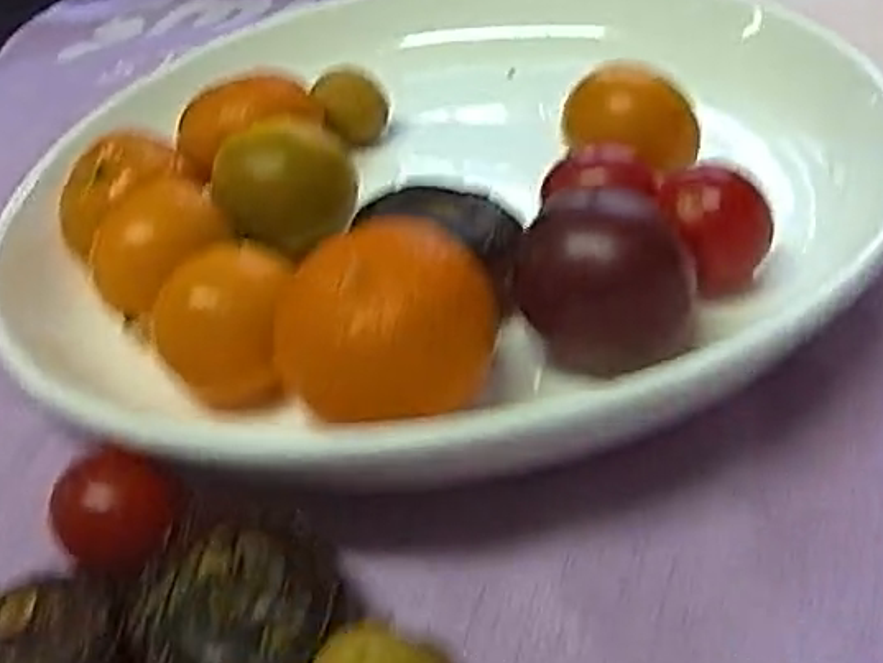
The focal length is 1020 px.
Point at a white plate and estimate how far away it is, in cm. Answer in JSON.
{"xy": [476, 60], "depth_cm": 34.5}
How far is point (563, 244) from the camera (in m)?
0.206
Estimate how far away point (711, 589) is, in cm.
18.9
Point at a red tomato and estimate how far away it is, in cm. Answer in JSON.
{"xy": [722, 216], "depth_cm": 22.2}
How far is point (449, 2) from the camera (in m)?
0.349
